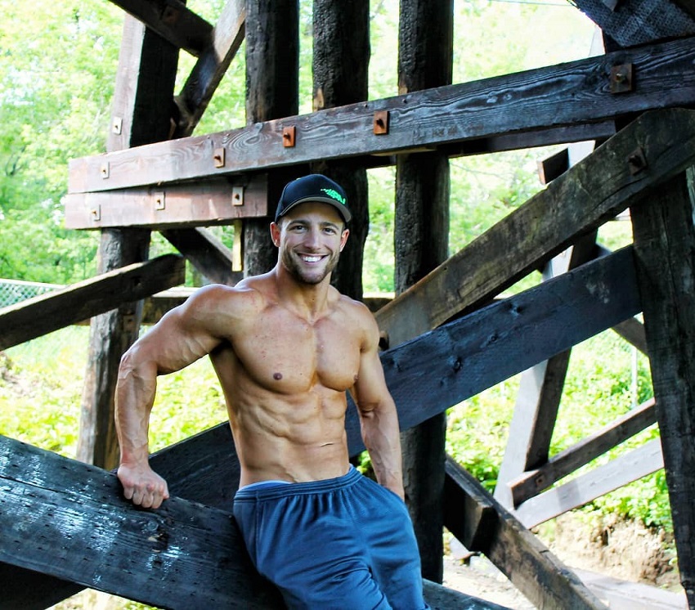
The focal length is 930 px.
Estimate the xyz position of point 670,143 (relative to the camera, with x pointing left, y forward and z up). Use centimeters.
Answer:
(-103, 295, 51)

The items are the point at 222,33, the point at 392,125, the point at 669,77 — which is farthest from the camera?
the point at 222,33

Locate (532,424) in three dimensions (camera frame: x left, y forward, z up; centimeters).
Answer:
(-120, 602, -77)

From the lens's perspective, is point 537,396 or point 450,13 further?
point 537,396

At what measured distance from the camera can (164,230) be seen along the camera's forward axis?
5.89m

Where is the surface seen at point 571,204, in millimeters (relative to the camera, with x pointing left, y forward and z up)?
(-770, 3195, 344)

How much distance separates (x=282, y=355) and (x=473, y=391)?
943 millimetres

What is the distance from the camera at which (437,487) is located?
4438 millimetres

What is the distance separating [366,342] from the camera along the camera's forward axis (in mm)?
2891

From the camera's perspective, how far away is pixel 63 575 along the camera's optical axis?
218 cm

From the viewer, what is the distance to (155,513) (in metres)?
2.37

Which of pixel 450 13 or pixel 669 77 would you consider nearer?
pixel 669 77

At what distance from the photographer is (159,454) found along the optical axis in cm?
309

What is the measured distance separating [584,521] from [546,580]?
12.1 feet

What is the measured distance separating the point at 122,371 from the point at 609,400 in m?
9.45

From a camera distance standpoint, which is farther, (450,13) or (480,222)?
(480,222)

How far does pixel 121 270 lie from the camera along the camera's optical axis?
17.5 feet

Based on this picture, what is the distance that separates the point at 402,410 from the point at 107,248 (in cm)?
298

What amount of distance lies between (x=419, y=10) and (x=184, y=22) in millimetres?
1844

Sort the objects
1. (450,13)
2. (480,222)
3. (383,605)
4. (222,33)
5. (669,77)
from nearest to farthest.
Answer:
(383,605)
(669,77)
(450,13)
(222,33)
(480,222)

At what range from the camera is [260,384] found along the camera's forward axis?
2635mm

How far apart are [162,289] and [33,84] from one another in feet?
47.9

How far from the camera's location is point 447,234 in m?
4.39
